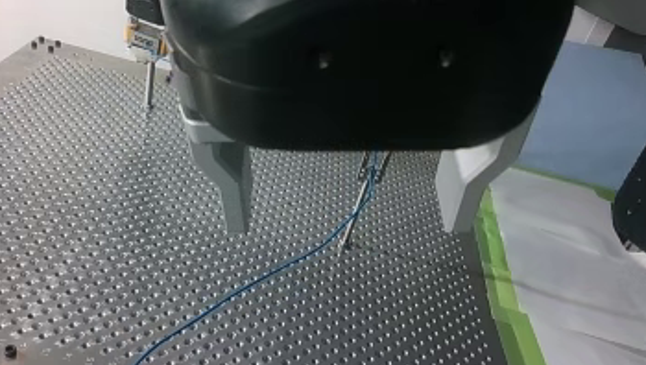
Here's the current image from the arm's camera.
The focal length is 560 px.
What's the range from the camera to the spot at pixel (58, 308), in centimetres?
The depth is 54.0 centimetres.
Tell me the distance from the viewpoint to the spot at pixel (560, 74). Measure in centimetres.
Somewhere near 137.2 centimetres.
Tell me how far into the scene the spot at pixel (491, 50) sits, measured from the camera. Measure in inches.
The camera is 3.4 inches from the spot at pixel (491, 50).
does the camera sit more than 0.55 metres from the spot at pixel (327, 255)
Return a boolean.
true
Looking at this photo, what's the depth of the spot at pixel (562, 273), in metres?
It's about 0.834 metres away.
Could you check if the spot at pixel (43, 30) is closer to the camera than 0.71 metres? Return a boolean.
false
